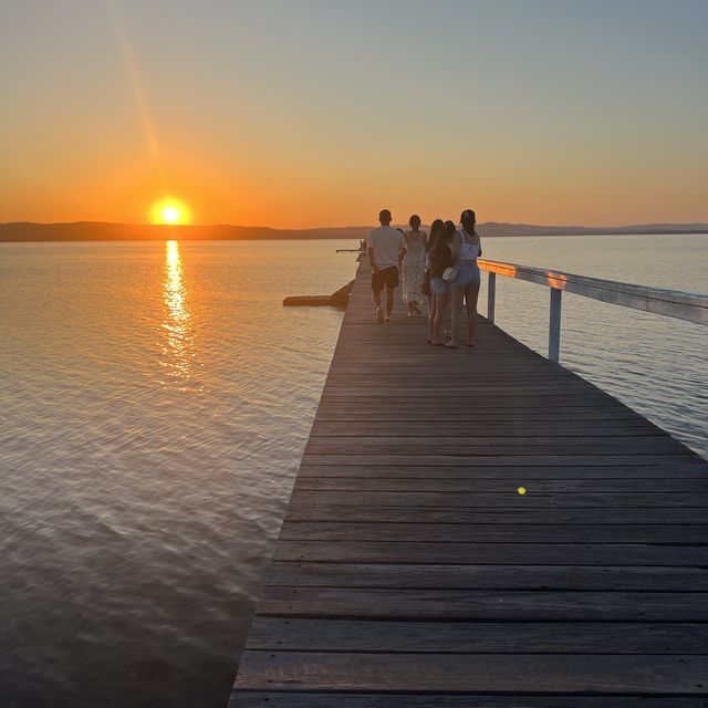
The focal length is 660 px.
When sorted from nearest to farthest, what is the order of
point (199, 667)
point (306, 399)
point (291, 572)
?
point (291, 572) < point (199, 667) < point (306, 399)

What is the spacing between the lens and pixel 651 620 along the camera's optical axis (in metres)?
2.67

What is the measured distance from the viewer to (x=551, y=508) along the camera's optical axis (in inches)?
152

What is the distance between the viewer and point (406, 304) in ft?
51.3

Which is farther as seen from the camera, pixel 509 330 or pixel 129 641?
pixel 509 330

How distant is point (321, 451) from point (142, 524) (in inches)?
189

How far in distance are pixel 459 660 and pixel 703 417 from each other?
13.0 meters

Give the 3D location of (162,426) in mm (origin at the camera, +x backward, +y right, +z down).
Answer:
(-13500, -3948, 1490)

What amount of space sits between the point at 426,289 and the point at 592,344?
13499 mm

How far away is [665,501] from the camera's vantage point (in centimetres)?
389

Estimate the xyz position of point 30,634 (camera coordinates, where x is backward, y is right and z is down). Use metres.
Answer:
(-6.20, -3.05, 2.65)

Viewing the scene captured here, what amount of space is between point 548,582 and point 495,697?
0.87 meters

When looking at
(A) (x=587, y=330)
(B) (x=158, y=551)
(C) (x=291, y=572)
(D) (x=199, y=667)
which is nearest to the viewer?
(C) (x=291, y=572)

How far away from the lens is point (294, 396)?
16.0m

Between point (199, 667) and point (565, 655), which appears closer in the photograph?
point (565, 655)

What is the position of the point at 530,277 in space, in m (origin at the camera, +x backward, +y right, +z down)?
(-9.27, 2.49, -1.09)

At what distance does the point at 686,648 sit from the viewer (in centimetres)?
246

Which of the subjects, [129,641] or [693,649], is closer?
[693,649]

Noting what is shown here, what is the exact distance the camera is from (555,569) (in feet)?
10.2

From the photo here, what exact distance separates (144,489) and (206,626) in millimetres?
3987

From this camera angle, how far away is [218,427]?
13.3m

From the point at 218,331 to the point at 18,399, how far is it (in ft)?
46.3

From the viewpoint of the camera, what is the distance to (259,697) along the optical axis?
2.25 metres
